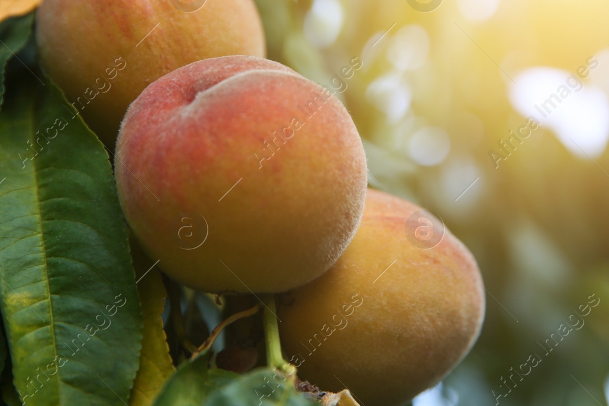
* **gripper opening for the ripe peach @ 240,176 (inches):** 2.5
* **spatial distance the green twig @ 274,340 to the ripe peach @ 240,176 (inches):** 1.8
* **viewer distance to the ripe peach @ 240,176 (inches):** 7.9
